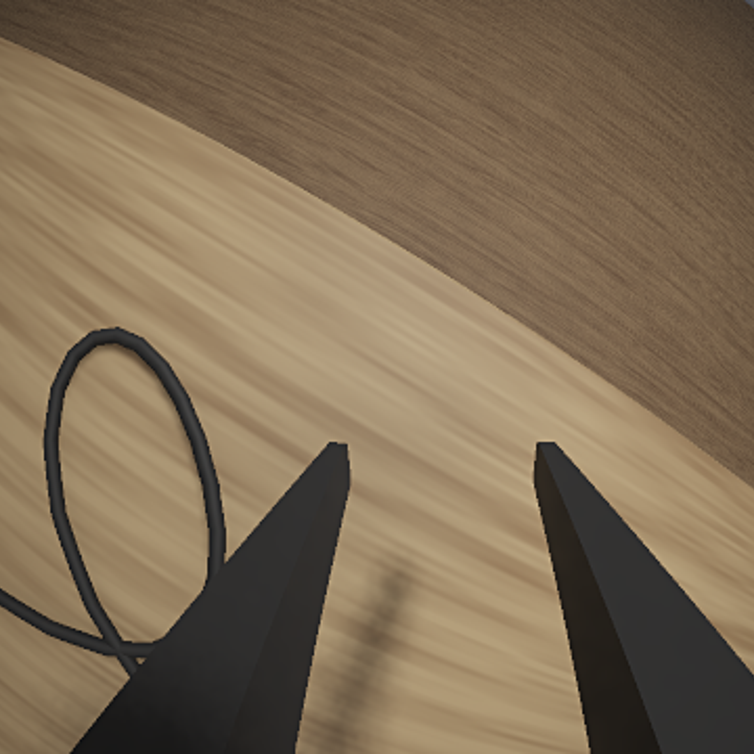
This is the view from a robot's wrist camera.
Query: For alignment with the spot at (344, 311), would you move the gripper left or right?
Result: left
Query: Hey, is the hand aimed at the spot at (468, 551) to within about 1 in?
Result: no
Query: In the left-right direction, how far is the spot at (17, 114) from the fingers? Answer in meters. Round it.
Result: 0.18 left
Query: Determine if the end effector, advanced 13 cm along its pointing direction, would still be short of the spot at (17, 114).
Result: no
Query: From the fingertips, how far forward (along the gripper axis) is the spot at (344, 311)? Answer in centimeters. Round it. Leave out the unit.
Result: 7
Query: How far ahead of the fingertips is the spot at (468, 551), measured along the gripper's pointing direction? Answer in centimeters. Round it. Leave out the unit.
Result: 3
